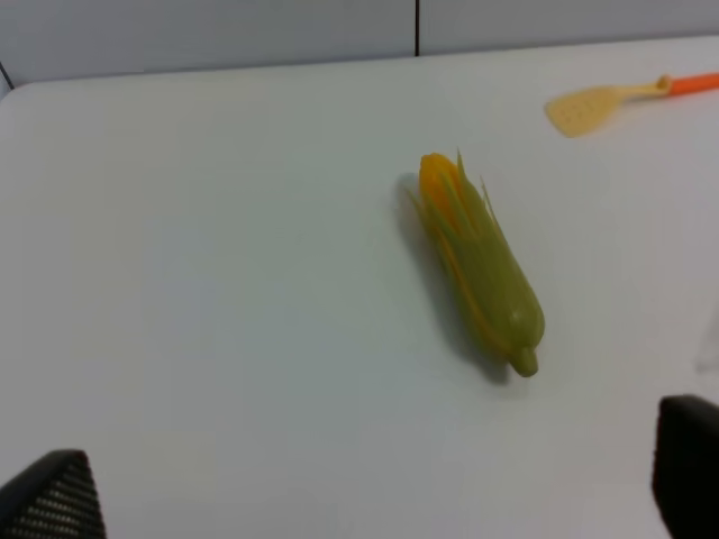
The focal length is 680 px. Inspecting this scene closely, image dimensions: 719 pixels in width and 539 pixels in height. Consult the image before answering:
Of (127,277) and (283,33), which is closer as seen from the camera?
(127,277)

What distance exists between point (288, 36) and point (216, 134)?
13.1cm

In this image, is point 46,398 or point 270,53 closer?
point 46,398

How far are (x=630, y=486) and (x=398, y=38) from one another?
1.581ft

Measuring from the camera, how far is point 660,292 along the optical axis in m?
0.489

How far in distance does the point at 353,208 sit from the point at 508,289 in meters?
0.176

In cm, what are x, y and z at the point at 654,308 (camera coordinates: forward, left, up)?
(48.1, -20.2, -2.4)

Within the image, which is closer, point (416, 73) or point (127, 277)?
point (127, 277)

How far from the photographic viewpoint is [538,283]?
502mm

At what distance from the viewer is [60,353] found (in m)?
0.481

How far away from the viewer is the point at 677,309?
47.8cm

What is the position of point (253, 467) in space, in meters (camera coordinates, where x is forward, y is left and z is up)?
(0.421, 0.069, -0.119)

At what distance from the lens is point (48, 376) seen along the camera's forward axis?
46.9 centimetres

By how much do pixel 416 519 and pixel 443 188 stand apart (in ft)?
0.795

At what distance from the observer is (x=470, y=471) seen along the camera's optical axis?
0.413 metres

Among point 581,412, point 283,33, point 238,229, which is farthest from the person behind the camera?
point 283,33

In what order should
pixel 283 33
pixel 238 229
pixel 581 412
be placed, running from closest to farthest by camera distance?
pixel 581 412 < pixel 238 229 < pixel 283 33

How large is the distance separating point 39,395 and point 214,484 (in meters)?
0.141

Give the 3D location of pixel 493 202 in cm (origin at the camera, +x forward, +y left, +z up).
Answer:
(56.3, -10.6, 5.8)

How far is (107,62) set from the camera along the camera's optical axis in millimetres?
695

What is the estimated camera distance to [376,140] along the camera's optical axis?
62.6 cm

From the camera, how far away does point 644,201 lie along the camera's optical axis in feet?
1.803

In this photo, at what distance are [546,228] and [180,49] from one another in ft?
1.337
